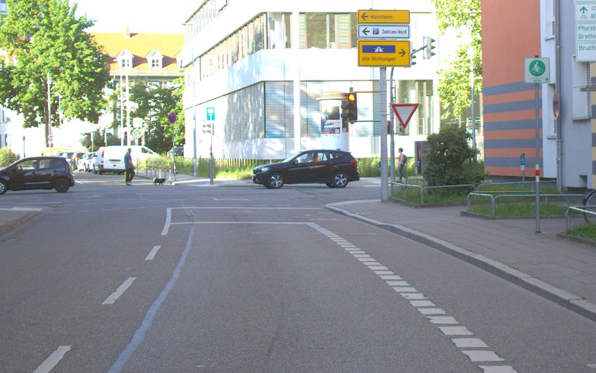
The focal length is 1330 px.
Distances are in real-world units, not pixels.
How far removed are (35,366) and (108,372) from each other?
0.74 metres

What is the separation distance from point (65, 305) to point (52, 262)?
6250mm

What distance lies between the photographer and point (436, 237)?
886 inches

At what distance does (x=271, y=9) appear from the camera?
7251 centimetres

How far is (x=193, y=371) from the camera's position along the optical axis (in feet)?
29.8

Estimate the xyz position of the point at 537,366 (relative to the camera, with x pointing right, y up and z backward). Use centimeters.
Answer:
(167, -124, -931)

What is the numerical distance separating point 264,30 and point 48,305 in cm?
6472

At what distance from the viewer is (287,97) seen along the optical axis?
73.0 m

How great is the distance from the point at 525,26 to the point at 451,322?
29867 mm

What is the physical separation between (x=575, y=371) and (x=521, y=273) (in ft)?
22.0

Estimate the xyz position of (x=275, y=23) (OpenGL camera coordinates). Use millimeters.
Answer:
(-1255, 8952, -73896)

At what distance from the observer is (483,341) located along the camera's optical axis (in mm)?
10549

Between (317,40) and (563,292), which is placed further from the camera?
(317,40)

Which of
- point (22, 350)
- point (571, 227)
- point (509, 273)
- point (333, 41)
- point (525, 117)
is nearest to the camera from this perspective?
point (22, 350)

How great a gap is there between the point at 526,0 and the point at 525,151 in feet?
15.0

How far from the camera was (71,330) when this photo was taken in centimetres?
1150

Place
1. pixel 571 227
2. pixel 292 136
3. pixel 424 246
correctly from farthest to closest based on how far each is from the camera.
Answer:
pixel 292 136 > pixel 571 227 > pixel 424 246

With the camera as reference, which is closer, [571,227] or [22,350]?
[22,350]

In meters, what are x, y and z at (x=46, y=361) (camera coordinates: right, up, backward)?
(-1.84, -1.27, -9.81)

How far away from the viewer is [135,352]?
32.9ft

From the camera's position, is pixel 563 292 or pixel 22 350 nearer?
pixel 22 350

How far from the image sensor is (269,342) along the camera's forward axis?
10.5 m

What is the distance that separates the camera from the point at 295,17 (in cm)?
7317
